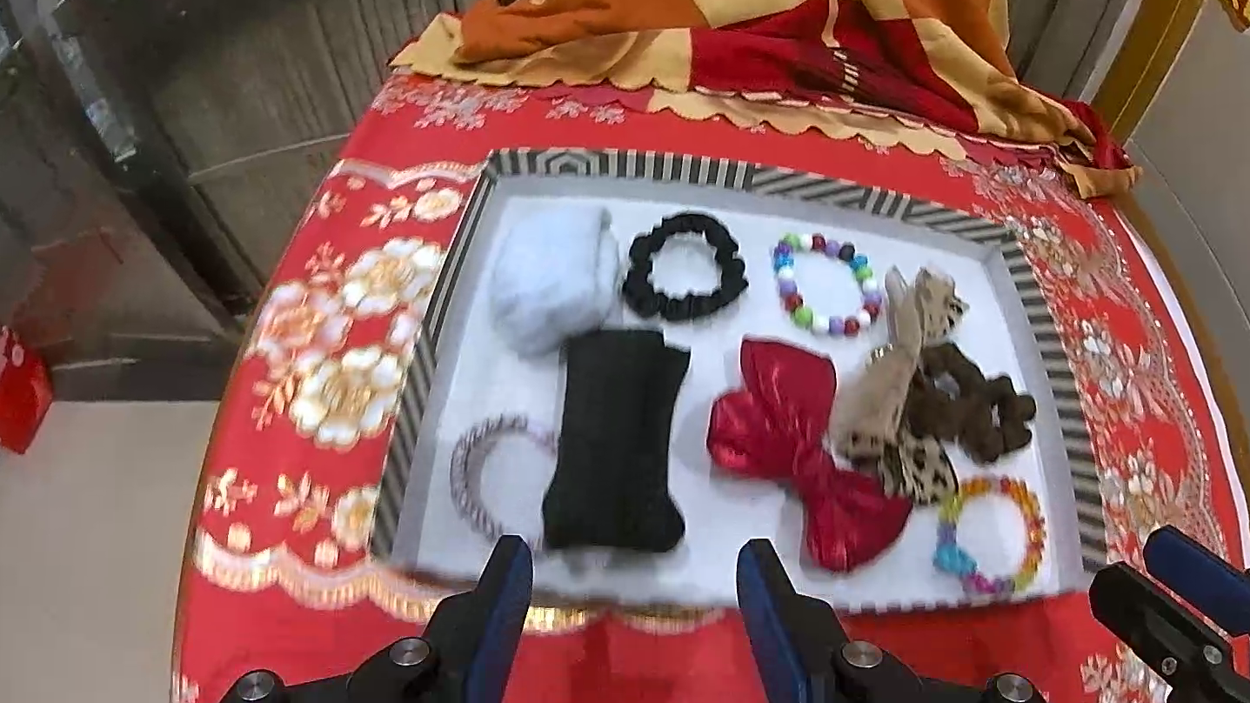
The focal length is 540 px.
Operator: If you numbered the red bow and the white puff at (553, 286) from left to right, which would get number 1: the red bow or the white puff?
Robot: the white puff
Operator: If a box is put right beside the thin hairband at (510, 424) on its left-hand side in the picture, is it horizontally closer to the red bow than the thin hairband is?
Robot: no
